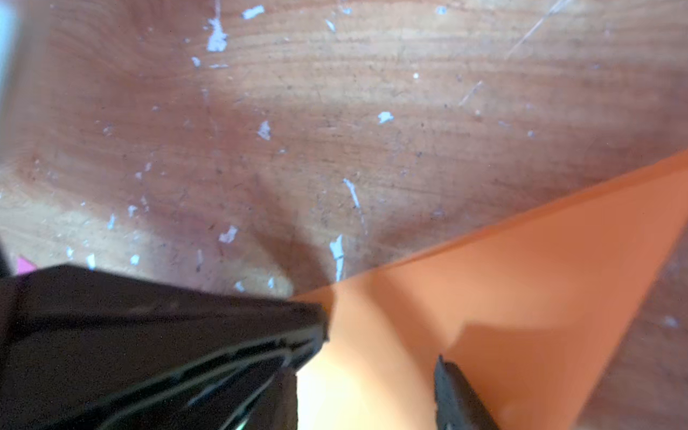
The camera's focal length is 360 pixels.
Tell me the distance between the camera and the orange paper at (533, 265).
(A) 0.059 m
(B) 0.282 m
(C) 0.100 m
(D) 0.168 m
(C)
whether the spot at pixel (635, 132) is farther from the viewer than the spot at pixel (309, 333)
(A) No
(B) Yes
(A)
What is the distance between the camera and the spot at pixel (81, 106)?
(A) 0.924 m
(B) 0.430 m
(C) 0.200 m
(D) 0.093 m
(C)
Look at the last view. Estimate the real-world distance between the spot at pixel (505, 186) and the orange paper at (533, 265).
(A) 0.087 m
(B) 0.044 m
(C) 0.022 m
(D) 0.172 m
(C)
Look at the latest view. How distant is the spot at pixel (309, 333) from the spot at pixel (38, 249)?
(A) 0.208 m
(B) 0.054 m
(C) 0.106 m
(A)
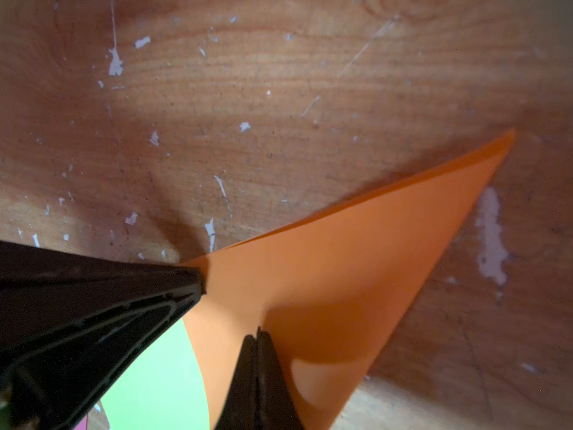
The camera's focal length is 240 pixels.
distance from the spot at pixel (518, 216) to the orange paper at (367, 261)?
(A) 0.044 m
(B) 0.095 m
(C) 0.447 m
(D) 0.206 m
(A)
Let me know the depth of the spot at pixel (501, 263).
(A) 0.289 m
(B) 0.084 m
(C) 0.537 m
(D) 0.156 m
(B)
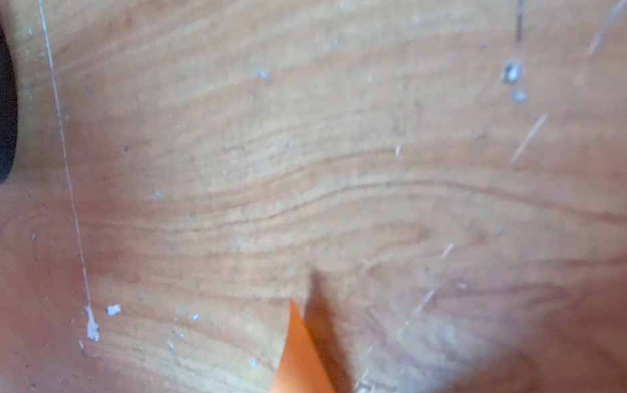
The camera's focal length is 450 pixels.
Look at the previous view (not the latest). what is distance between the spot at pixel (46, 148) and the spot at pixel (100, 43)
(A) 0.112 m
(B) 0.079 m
(B)
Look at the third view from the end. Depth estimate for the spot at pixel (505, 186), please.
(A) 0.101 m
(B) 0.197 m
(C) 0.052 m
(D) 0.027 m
(A)
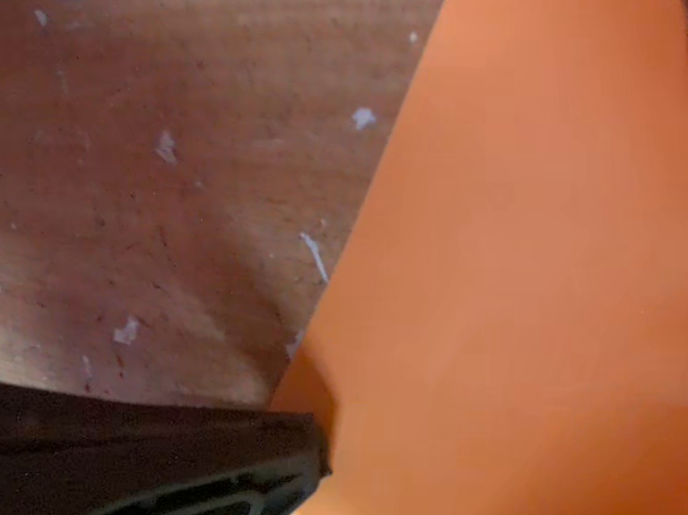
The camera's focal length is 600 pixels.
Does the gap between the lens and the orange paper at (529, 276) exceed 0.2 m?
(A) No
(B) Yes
(A)
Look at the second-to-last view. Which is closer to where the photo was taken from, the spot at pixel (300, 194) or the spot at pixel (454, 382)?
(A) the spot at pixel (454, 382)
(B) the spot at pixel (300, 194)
(A)
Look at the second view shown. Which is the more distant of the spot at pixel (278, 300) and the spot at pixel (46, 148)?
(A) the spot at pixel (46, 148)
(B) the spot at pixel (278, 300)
(A)
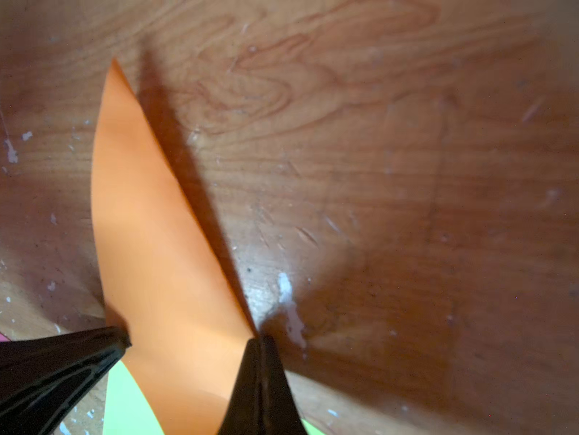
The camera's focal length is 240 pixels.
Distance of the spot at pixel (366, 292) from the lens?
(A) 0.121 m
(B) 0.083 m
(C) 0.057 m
(B)
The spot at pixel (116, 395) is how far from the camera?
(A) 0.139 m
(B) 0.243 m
(A)
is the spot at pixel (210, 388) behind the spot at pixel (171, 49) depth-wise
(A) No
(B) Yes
(B)
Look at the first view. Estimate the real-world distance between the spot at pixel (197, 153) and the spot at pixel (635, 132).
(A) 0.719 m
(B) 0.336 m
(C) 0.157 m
(C)
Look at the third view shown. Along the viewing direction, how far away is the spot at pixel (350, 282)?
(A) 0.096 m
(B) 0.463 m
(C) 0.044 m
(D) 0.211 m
(A)
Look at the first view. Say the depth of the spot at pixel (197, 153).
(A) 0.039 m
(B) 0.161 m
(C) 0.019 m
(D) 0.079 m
(B)
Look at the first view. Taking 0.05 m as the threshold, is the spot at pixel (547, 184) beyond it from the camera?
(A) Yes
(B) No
(A)
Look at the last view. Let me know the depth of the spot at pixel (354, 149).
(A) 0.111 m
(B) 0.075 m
(B)
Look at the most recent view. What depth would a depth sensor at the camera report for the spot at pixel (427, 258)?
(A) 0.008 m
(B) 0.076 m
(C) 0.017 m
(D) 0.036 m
(B)
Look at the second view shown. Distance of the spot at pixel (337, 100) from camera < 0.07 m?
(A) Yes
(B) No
(B)
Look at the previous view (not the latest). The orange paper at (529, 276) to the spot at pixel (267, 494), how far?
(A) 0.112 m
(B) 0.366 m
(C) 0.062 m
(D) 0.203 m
(C)
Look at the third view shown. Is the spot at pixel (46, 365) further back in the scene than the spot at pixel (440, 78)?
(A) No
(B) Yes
(B)
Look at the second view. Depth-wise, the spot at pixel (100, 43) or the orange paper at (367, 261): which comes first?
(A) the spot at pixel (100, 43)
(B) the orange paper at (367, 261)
(B)
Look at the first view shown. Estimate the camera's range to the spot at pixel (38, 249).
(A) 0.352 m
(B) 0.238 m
(B)
